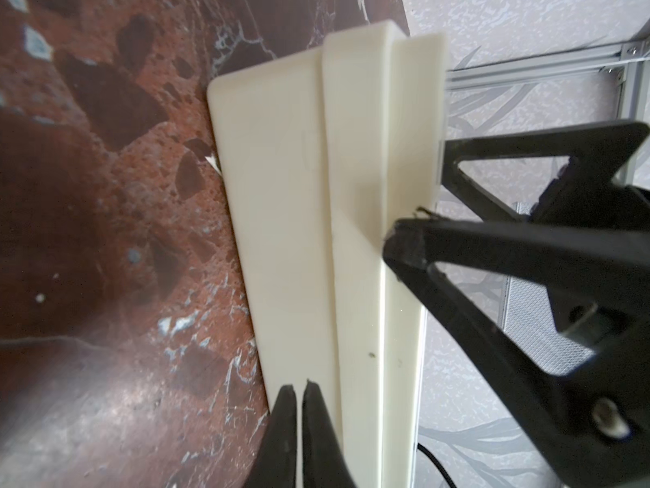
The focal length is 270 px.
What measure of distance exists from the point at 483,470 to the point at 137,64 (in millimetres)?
967

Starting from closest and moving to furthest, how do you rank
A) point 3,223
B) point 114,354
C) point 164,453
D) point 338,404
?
point 3,223, point 114,354, point 164,453, point 338,404

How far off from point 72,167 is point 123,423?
8.5 cm

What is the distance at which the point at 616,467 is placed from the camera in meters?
0.079

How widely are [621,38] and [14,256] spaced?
0.853 m

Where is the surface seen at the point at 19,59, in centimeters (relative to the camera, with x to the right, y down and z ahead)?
(-7.5, -4.3, 6.0)

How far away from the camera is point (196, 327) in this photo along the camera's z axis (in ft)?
0.392

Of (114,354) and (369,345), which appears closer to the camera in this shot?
(114,354)

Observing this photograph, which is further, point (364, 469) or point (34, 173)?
point (364, 469)

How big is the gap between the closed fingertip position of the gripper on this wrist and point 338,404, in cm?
5.8

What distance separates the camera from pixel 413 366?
11.9 cm

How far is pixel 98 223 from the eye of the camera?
3.13 inches

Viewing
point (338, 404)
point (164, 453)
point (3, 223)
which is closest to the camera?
point (3, 223)

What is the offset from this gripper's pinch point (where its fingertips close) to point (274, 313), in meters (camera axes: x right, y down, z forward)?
(-0.018, -0.016, 0.046)

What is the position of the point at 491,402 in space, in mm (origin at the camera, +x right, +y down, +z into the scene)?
(392, 353, 694)

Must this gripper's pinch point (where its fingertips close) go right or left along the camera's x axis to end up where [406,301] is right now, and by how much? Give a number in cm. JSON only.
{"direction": "right", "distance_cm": 4.0}

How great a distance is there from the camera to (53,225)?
0.069 metres

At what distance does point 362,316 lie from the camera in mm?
117

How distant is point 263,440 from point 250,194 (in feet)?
0.283

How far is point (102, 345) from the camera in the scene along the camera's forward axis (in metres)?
0.084

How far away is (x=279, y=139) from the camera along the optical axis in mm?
104

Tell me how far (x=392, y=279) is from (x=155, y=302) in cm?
9.2

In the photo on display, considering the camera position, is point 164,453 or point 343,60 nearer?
point 343,60

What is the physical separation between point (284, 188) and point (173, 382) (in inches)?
3.55

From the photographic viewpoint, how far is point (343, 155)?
0.311ft

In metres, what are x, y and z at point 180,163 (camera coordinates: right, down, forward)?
(-0.058, -0.030, 0.104)

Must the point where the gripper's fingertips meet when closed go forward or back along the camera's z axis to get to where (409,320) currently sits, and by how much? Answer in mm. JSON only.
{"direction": "forward", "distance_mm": 17}
